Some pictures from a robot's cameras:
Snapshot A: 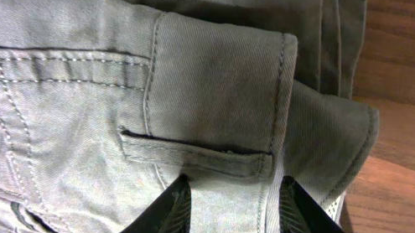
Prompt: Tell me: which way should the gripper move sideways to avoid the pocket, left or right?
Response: Right

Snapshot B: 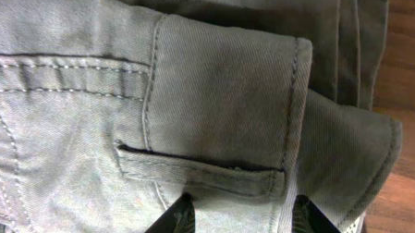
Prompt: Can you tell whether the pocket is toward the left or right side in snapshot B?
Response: Left

